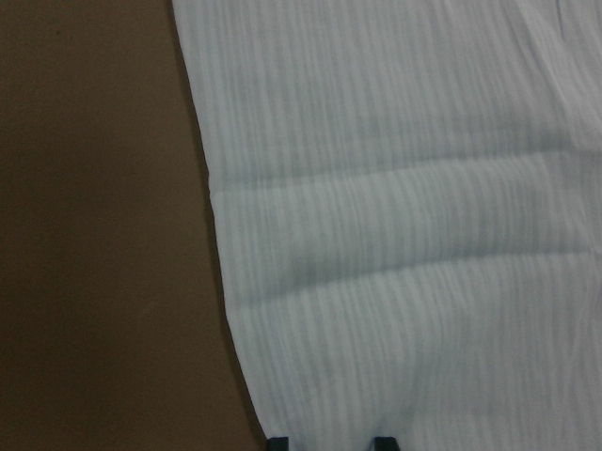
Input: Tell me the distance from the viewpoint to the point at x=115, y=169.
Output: 0.168 m
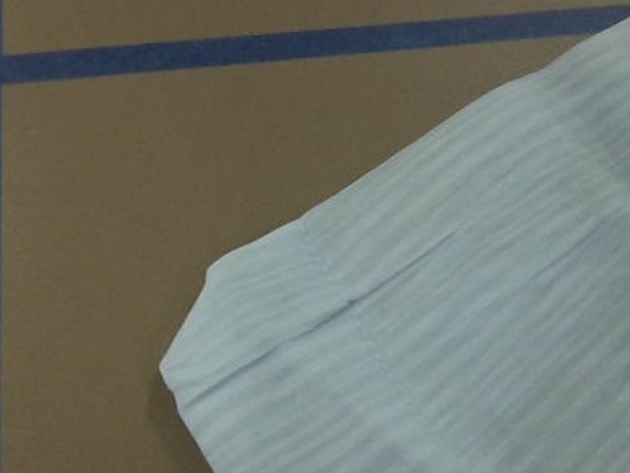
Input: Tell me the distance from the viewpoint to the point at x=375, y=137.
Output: 0.212 m
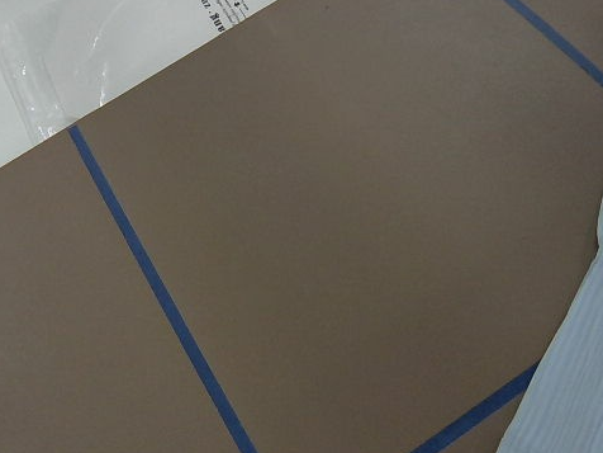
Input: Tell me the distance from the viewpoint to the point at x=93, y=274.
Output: 0.488 m
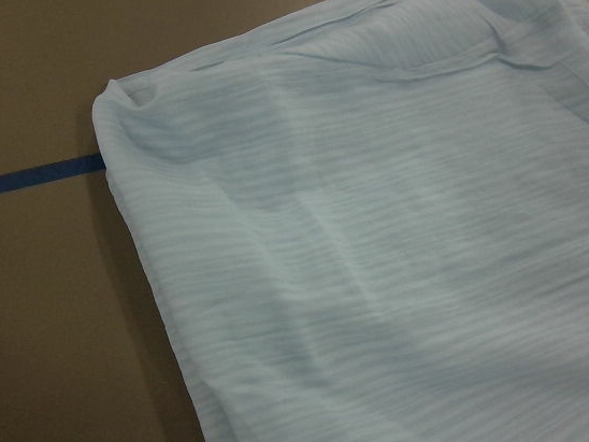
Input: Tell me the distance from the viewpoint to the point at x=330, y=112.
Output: 0.282 m
